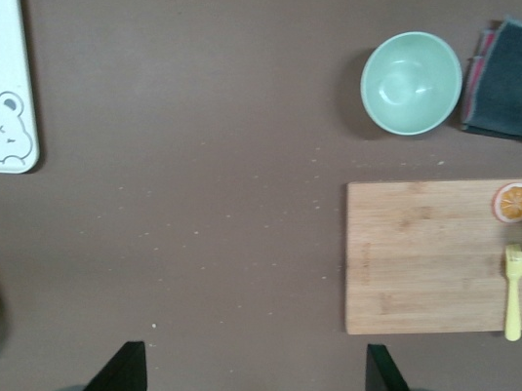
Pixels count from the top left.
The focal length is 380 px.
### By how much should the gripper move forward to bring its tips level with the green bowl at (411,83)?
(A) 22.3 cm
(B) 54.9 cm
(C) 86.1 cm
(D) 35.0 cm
(D) 35.0 cm

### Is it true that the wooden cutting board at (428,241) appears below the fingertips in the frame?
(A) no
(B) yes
(A) no

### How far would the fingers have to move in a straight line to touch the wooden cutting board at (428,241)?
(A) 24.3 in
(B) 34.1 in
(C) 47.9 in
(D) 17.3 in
(D) 17.3 in

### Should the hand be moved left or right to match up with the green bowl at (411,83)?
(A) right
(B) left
(A) right

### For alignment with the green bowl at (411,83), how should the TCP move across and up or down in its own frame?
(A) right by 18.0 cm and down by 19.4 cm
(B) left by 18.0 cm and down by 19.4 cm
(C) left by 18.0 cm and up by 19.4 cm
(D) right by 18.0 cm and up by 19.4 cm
(D) right by 18.0 cm and up by 19.4 cm

